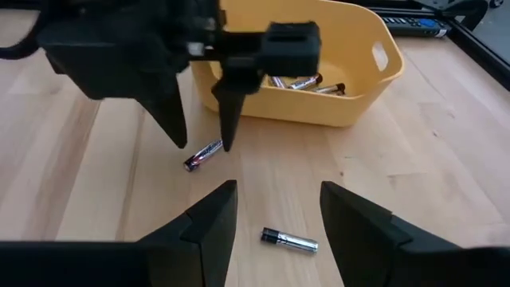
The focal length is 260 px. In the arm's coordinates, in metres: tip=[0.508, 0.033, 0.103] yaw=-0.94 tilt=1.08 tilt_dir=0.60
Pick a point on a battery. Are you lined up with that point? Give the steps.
Battery: at (273, 236)
Spot straight below the gripper: (264, 264)
Error right in the image ≈ 0.007 m
Error up in the image ≈ 0.020 m
Image right, in the arm's axes = (cos(yaw), sin(yaw)) = (cos(-0.94), sin(-0.94)) = (0.590, -0.808)
Image up, in the arm's axes = (-sin(yaw), cos(yaw)) = (0.808, 0.590)
Move = error right * image right + error up * image up = 0.007 * (0.590, -0.808) + 0.020 * (0.808, 0.590) = (0.020, 0.006) m
New position = tip + move = (0.508, 0.033) + (0.020, 0.006) = (0.528, 0.039) m
Length of the move = sqrt(0.020^2 + 0.006^2) = 0.021 m
Lined up (within 0.02 m)? 0.021 >= 0.02, so no
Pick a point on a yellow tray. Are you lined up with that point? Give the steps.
Yellow tray: at (362, 63)
Spot straight below the gripper: (264, 264)
Error right in the image ≈ 0.113 m
Error up in the image ≈ 0.209 m
Image right, in the arm's axes = (cos(yaw), sin(yaw)) = (cos(-0.94), sin(-0.94)) = (0.590, -0.808)
Image up, in the arm's axes = (-sin(yaw), cos(yaw)) = (0.808, 0.590)
Move = error right * image right + error up * image up = 0.113 * (0.590, -0.808) + 0.209 * (0.808, 0.590) = (0.236, 0.032) m
New position = tip + move = (0.508, 0.033) + (0.236, 0.032) = (0.744, 0.065) m
Length of the move = sqrt(0.236^2 + 0.032^2) = 0.238 m
Lined up (within 0.02 m)? 0.238 >= 0.02, so no
